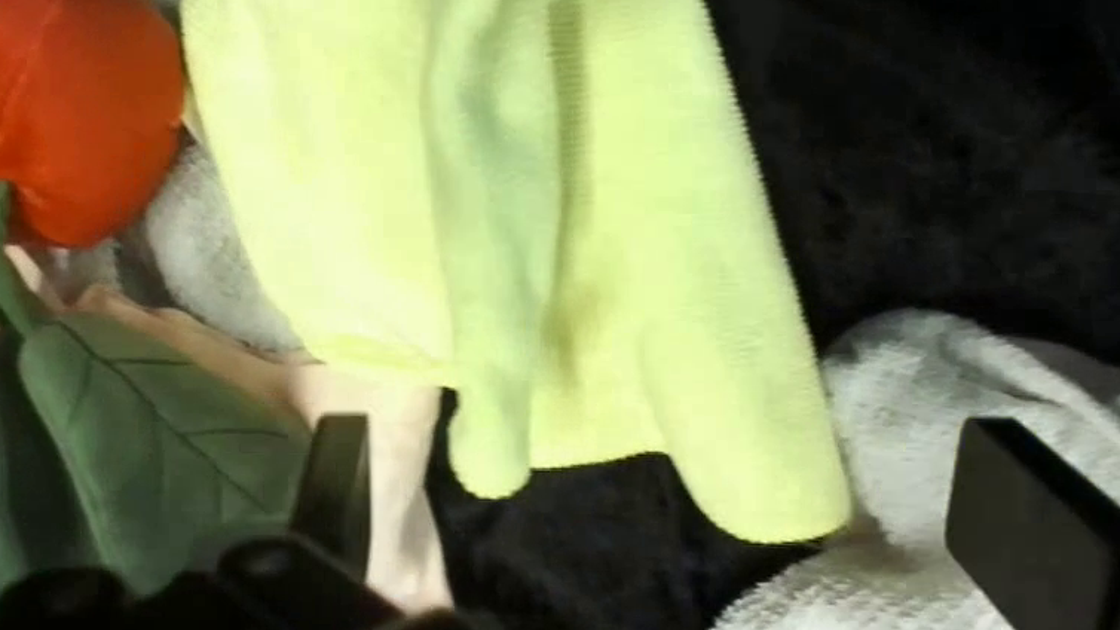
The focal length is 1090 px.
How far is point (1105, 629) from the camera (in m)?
0.123
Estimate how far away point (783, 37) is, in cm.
27.0
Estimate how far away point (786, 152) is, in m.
0.282
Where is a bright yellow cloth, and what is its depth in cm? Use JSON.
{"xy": [477, 143], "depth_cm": 20.7}
